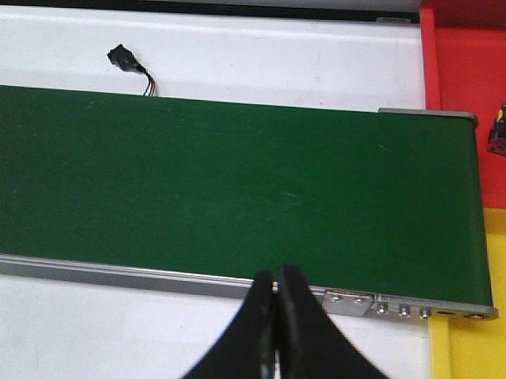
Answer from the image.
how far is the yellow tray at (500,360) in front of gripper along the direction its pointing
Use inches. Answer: 6.4
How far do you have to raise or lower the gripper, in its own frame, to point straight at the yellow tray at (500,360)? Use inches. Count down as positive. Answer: 6.6
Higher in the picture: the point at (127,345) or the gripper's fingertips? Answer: the gripper's fingertips
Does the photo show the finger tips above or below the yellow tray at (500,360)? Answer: above
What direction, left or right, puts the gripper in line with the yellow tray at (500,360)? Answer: right
